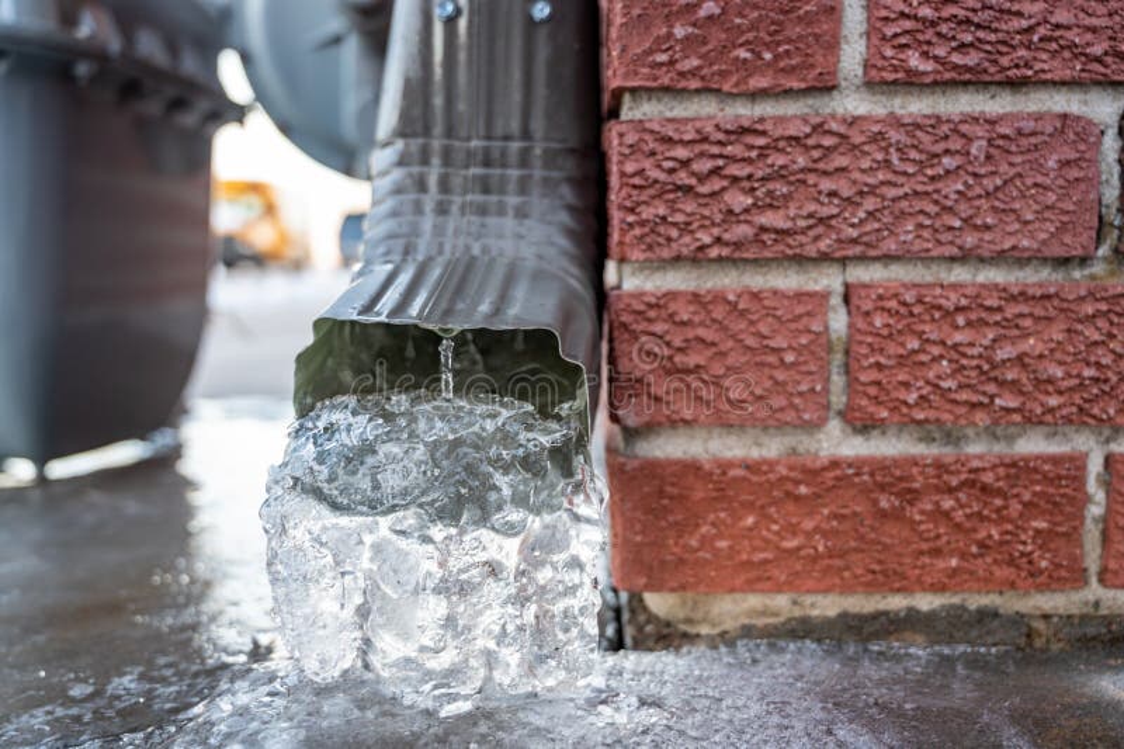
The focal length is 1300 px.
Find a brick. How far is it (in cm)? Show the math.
Position in the image: (852, 186)
Endpoints: (611, 190), (1096, 181)
Span in pixels = √((1096 - 611)² + (190 - 181)²) = 485 px
Real span ≈ 19.3 cm
Depth = focal length · real span / span in pixels = 1300 · 19.3 / 485 = 51.7 cm
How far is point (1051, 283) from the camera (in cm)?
52.1
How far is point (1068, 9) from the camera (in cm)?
50.9
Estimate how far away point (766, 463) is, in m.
0.530
